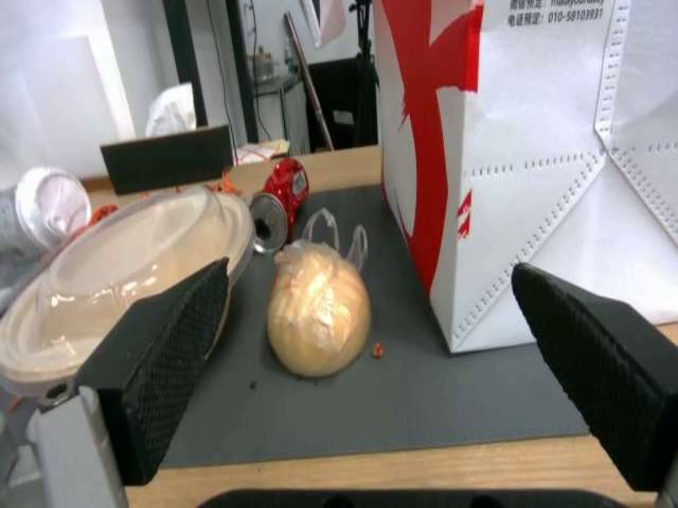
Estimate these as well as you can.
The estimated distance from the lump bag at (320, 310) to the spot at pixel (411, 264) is 0.137 m.
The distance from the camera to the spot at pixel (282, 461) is 0.191 m.
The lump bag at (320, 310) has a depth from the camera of 0.228 m.
